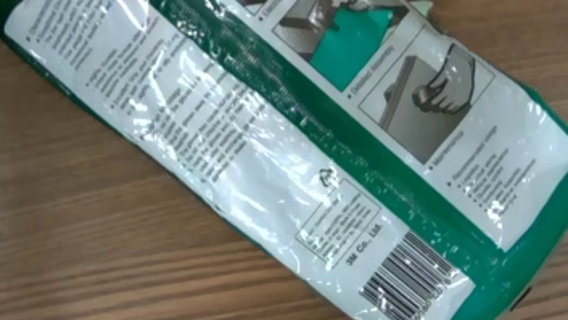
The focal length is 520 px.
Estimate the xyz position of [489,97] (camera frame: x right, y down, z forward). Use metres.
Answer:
(0.090, -0.027, 0.223)

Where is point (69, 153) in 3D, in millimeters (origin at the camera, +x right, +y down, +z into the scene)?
(-101, -3, 253)

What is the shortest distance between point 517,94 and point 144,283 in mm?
192

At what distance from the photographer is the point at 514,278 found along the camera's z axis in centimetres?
22.9

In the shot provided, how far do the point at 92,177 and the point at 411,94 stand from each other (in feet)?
0.50

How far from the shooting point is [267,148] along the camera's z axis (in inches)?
8.72

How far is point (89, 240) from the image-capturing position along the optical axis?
9.82 inches

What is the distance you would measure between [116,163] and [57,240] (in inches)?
1.77

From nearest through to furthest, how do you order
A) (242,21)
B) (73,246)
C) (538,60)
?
1. (242,21)
2. (73,246)
3. (538,60)

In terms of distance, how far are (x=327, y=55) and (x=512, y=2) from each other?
0.13m

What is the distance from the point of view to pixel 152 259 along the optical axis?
0.823ft

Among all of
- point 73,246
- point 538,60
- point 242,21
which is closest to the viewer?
point 242,21

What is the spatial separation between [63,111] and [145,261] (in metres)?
0.08

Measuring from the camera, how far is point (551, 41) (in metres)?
0.28

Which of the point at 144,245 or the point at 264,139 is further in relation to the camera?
the point at 144,245

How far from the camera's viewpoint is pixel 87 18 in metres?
0.23

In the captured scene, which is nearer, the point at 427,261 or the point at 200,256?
the point at 427,261

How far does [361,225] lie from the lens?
22.4 cm

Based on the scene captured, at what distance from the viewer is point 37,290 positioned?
0.804ft

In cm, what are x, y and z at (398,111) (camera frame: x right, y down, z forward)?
(4.9, -2.0, 22.0)

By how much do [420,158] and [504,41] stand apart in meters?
0.10

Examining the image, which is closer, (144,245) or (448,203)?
(448,203)

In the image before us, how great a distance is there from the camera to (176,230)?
253 mm
